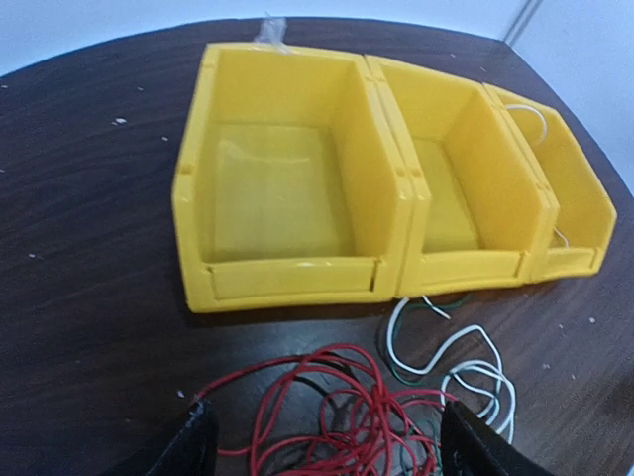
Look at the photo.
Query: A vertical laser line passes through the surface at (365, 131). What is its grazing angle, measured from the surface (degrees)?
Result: About 1°.
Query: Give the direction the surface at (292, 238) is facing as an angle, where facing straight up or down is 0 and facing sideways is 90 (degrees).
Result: About 0°.
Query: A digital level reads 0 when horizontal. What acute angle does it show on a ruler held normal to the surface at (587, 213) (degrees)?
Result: About 4°.
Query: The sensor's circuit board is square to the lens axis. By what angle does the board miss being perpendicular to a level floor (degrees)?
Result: About 59°.
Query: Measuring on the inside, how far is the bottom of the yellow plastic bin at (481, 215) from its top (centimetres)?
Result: About 7.7 cm.
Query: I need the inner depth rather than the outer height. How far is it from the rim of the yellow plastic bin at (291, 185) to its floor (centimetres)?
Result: About 7.6 cm.
